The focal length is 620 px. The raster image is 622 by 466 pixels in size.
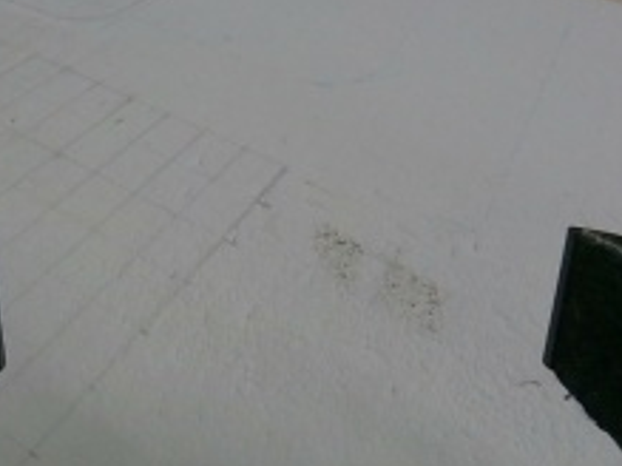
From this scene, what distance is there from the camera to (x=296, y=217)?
0.230m

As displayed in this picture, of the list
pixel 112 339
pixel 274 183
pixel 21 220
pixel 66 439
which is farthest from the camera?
pixel 274 183

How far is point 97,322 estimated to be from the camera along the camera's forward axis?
7.19 inches

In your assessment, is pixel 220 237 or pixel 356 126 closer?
pixel 220 237

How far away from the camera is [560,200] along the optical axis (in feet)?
0.862

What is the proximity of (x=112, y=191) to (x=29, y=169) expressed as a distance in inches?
1.37

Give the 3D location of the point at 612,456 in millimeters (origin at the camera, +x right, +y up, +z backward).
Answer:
(82, -62, -187)

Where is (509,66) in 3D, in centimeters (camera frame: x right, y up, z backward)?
(9.8, 8.4, -33.2)

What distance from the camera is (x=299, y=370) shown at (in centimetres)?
18.5

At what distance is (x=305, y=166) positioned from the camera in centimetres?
25.2

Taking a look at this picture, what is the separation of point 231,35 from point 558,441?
23.2cm

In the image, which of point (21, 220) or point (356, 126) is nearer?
point (21, 220)

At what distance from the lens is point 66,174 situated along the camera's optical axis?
224 mm

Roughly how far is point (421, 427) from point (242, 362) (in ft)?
0.175

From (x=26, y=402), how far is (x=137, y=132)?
0.413 ft

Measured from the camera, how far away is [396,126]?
280 mm

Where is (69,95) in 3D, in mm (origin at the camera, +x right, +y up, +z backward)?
(-106, 61, -259)

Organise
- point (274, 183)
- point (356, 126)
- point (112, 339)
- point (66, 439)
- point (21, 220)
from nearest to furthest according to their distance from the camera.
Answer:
point (66, 439), point (112, 339), point (21, 220), point (274, 183), point (356, 126)

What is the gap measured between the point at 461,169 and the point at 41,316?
17.6 cm

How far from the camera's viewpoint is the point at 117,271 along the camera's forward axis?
197 millimetres

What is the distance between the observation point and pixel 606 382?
9.2 cm

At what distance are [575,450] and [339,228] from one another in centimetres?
9.9

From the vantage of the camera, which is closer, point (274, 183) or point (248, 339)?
point (248, 339)
